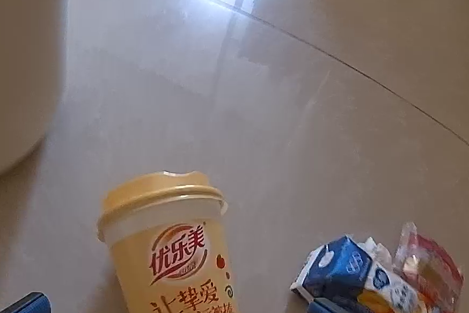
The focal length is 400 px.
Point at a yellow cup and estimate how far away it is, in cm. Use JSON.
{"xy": [159, 224], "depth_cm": 21.1}
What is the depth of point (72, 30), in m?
0.387
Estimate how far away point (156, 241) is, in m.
0.211
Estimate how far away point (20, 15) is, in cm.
19.1
